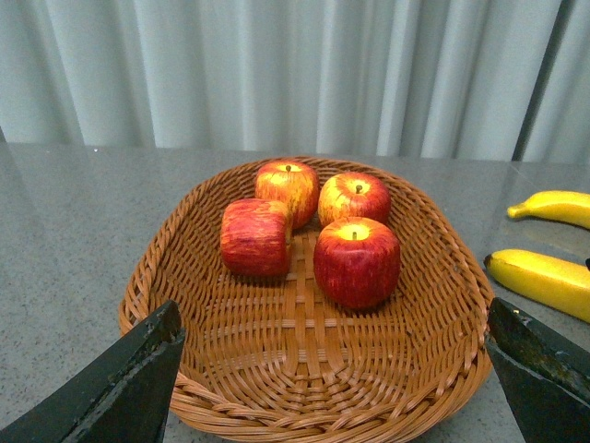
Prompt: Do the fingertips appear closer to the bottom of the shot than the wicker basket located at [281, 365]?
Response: No.

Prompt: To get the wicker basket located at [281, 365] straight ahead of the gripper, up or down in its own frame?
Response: You'd move down.

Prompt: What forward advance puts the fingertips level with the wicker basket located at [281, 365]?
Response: That'd be 9.3 cm.

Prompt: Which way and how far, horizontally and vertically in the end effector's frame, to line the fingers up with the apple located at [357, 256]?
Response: The alignment correction needed for the apple located at [357, 256] in the gripper's frame is 3.5 cm to the right and 7.9 cm down.

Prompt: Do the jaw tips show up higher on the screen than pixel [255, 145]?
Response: No.

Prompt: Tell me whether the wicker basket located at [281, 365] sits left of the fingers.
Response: Yes

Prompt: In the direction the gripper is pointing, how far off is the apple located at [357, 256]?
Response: 13.7 cm in the pointing direction.

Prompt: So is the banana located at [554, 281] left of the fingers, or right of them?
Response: Right, as far as I can tell.

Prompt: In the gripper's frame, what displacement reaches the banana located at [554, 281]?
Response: You'd move 21.3 cm to the right, 12.7 cm down and 16.7 cm forward.

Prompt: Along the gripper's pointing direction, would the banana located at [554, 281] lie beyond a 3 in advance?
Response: Yes

